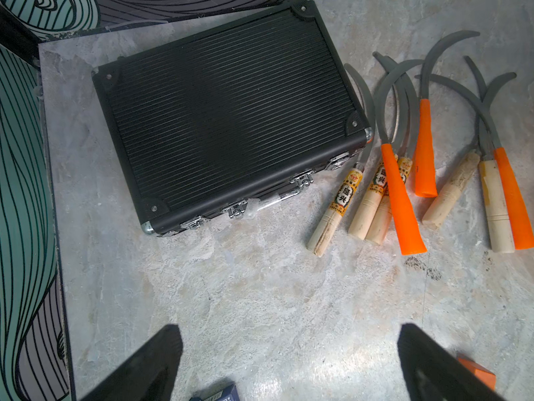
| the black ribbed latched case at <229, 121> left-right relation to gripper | left |
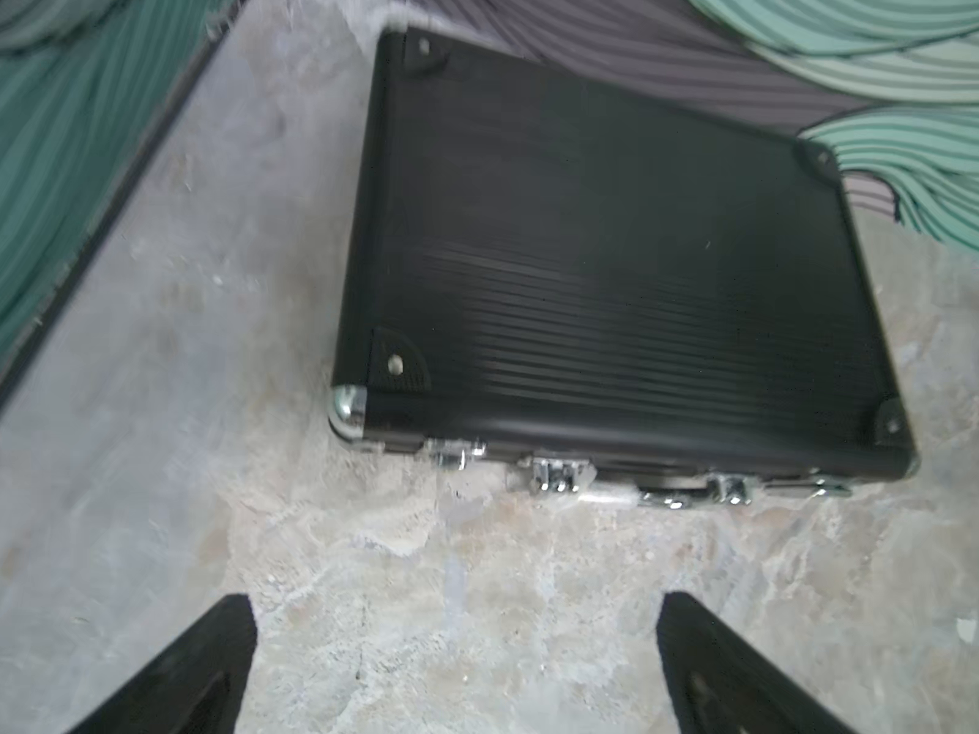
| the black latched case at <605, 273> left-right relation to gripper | right |
